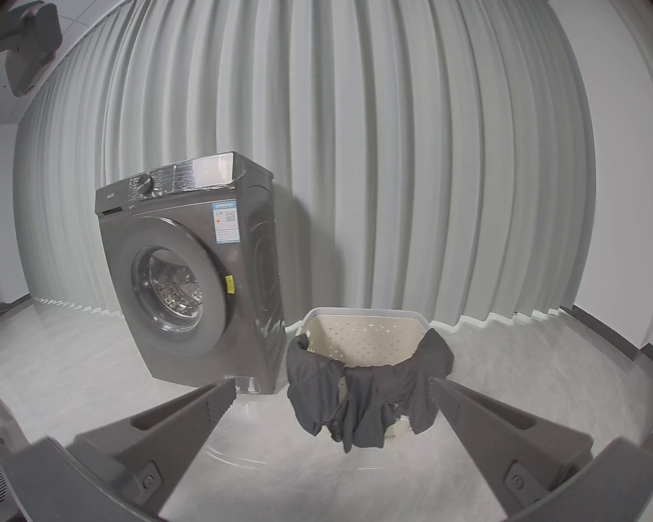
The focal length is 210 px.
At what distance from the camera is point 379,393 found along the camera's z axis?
411 millimetres

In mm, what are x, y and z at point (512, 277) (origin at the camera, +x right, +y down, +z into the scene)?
(1170, 83, 1036)

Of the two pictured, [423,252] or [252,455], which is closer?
[252,455]

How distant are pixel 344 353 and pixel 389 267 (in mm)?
515

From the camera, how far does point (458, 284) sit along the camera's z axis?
1.039 metres

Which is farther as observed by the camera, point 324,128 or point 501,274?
point 501,274

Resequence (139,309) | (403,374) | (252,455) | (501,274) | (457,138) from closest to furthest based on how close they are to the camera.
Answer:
(403,374), (252,455), (139,309), (457,138), (501,274)

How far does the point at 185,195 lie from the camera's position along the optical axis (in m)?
0.495

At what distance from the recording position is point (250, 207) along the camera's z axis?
1.950 ft

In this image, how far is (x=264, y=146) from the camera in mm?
890

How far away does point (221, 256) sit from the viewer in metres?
0.548

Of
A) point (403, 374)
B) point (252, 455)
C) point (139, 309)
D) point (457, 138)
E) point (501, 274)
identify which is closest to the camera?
point (403, 374)

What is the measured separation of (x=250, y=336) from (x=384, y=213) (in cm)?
81.2

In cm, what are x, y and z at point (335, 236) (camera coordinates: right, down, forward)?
(4.8, -13.0, 108.7)

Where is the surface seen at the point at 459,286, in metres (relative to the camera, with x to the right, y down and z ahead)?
(0.742, 0.132, 1.038)

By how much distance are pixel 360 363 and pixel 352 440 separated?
0.316 metres

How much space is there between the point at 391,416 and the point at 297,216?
3.019 ft

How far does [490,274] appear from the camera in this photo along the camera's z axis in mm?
1031

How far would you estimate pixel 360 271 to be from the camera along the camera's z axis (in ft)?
3.409

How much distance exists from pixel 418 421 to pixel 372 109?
1.203 meters

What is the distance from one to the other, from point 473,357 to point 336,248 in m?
0.908

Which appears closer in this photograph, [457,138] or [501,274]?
[457,138]

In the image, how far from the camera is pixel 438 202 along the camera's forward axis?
931mm
